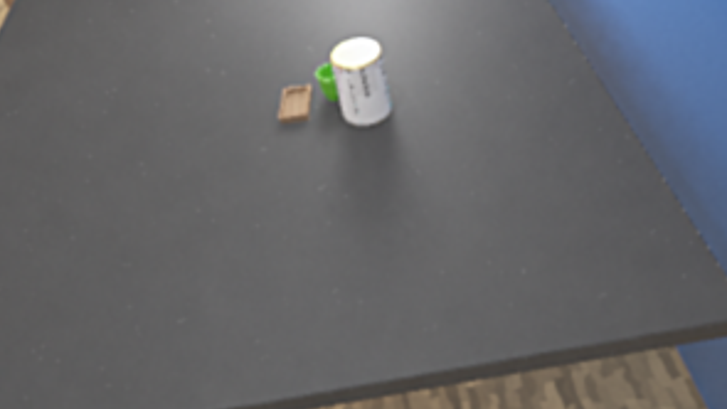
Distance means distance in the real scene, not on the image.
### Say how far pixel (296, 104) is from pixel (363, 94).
Approximately 152 millimetres.

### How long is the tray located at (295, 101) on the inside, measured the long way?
Approximately 70 millimetres.

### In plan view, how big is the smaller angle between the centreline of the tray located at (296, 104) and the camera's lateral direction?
Approximately 89°.

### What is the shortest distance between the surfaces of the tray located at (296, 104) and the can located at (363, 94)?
Approximately 57 millimetres.

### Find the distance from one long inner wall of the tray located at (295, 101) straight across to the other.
Approximately 37 millimetres.

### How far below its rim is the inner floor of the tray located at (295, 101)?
Approximately 8 millimetres.

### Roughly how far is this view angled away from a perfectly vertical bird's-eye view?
Approximately 47°.

